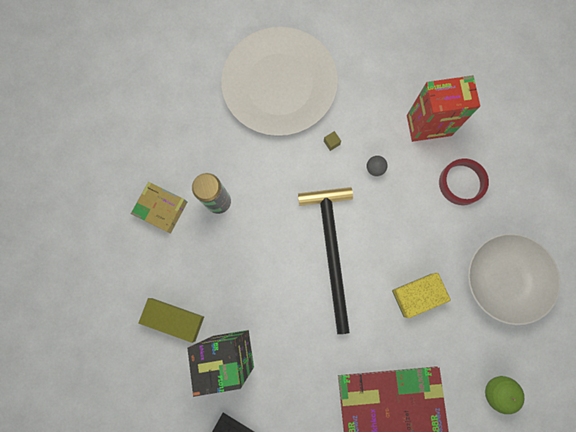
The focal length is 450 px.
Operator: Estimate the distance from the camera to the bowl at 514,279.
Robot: 0.898 m.
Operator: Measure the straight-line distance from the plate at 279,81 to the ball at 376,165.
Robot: 0.286 m.
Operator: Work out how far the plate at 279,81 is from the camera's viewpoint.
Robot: 0.983 m.
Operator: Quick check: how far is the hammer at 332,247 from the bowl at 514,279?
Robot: 0.368 m.
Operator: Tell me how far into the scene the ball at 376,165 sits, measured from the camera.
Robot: 0.906 m.
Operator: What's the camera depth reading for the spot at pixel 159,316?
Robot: 0.876 m.
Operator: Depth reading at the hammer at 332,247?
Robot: 0.896 m.
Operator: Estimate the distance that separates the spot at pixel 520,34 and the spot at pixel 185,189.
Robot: 0.803 m.
